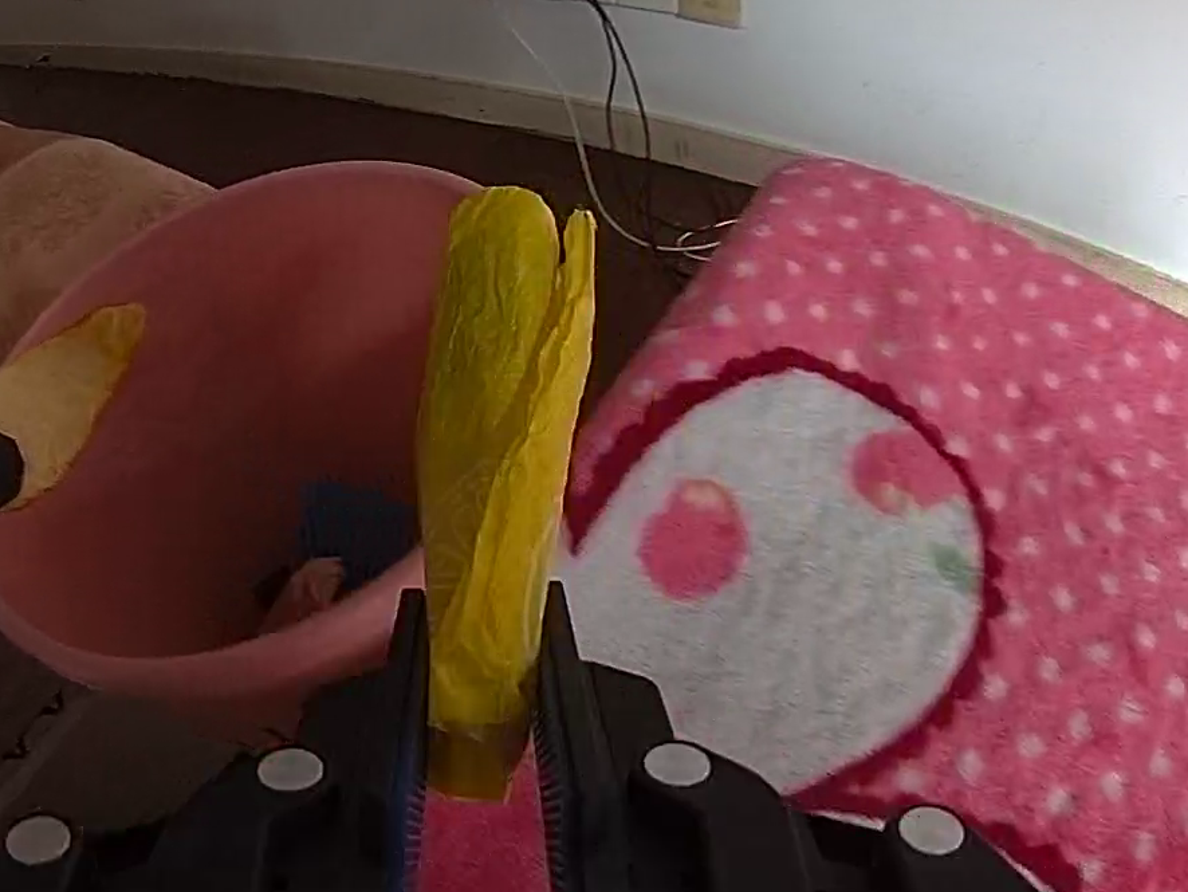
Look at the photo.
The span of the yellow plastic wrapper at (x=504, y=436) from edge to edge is 2.1 centimetres.
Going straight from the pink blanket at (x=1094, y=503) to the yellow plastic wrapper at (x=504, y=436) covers 19.2 centimetres.
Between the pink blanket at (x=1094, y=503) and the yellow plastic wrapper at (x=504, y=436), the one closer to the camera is the yellow plastic wrapper.
